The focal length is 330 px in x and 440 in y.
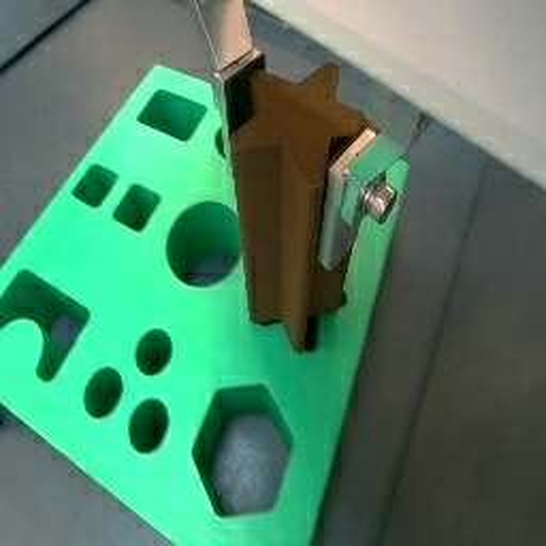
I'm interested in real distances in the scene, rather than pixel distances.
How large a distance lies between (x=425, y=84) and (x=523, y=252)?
21.6cm

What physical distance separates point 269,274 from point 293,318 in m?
0.021

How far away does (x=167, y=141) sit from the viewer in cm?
26.3

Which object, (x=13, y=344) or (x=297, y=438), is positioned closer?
(x=297, y=438)

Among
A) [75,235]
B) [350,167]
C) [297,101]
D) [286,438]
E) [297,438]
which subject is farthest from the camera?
[75,235]

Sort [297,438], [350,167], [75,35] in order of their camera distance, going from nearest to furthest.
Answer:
1. [350,167]
2. [297,438]
3. [75,35]

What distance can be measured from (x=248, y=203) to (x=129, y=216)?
0.154 m

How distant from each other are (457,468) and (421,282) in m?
0.114

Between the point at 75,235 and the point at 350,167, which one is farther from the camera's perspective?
the point at 75,235

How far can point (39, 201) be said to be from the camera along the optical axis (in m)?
0.309

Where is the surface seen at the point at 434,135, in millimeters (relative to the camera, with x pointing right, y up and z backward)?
(168, 104, -333)

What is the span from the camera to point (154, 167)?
0.831 feet

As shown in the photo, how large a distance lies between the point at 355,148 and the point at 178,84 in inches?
9.02

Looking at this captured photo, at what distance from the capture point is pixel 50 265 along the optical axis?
0.724 ft

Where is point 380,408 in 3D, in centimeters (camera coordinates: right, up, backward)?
(7.9, -7.1, -23.0)

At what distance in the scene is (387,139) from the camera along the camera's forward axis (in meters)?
0.095

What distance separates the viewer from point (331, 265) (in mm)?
130

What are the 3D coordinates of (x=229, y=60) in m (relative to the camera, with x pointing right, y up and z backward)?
(-0.015, 0.064, -0.133)

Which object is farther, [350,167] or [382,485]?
[382,485]

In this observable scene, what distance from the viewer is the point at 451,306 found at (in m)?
0.251

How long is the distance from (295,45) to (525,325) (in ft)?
1.052

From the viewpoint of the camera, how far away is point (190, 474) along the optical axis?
17.0 centimetres

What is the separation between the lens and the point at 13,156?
33.3 cm
